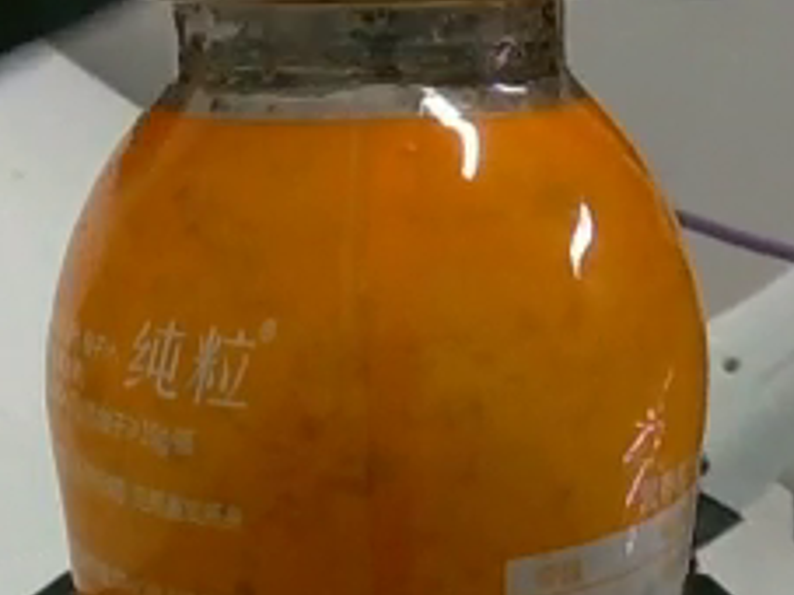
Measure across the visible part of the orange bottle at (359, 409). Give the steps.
Real size ~ 5.6 cm
Endpoints: (50, 409), (701, 409)
Size in the image = 701 - 50 = 651 px
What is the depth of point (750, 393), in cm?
52.5
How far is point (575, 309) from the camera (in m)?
0.107
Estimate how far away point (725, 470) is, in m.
0.536
